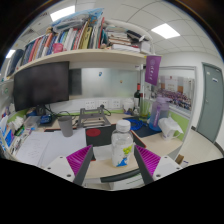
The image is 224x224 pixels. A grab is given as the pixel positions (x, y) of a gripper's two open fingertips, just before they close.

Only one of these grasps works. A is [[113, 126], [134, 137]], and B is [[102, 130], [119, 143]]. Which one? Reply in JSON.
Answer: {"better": "A", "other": "misses"}

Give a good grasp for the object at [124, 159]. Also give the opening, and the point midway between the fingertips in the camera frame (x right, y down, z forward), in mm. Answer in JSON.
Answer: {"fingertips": [[111, 132], [134, 134]], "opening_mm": 67, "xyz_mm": [29, 62, 243]}

